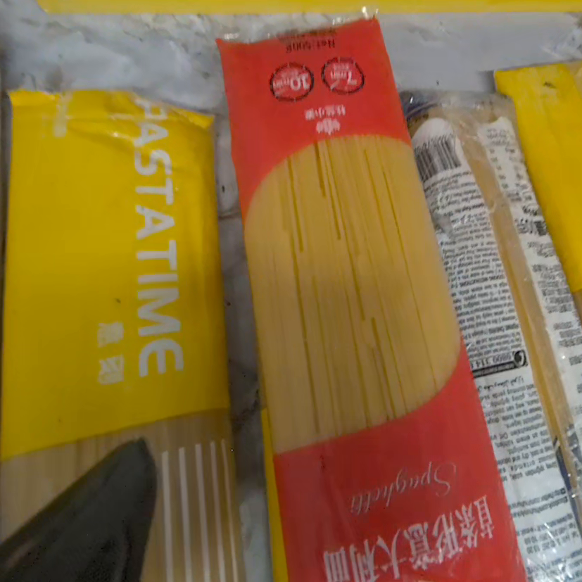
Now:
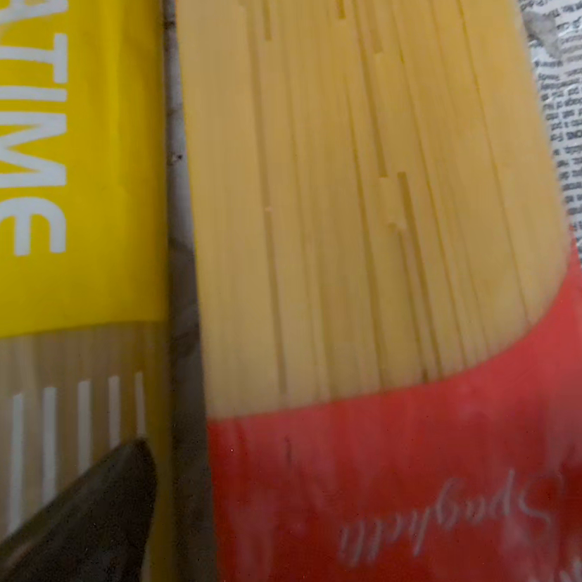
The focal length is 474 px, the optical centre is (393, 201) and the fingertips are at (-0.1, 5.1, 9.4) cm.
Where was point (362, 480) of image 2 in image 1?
[357, 474]
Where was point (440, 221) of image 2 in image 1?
[392, 342]
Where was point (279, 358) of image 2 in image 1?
[315, 417]
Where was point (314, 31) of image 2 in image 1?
[325, 246]
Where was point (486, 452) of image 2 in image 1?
[418, 454]
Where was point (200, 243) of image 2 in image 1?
[266, 360]
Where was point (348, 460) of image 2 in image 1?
[349, 464]
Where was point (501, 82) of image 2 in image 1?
[420, 267]
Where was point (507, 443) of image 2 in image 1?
[428, 449]
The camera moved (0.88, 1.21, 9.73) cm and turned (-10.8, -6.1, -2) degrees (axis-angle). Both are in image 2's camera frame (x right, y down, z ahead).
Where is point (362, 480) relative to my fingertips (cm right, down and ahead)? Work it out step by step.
Same point in image 1: (357, 474)
Lens distortion: small, but non-square pixels can throw off triangulation
Estimated depth: about 7.6 cm
Right of the camera: about -0.5 cm
Down from the camera: about 4.2 cm
Offset = (right, down, depth) - fingertips = (-0.5, 4.2, 7.6) - (-0.1, 5.1, 9.4) = (-0.4, -0.9, -1.8) cm
Between the fingers? maybe
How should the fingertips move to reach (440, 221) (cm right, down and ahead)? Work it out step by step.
Same point in image 1: (392, 342)
Lens distortion: small, but non-square pixels can throw off triangulation
Estimated depth: about 8.7 cm
Right of the camera = (x - centre x) * depth / focal length = (440 - 393) * 8.7 / 474 = 0.9 cm
Down from the camera = (y - centre y) * depth / focal length = (221 - 201) * 8.7 / 474 = 0.4 cm
Offset = (right, down, depth) - fingertips = (0.9, 0.4, 8.7) - (-0.1, 5.1, 9.4) = (1.0, -4.7, -0.7) cm
Between the fingers? no
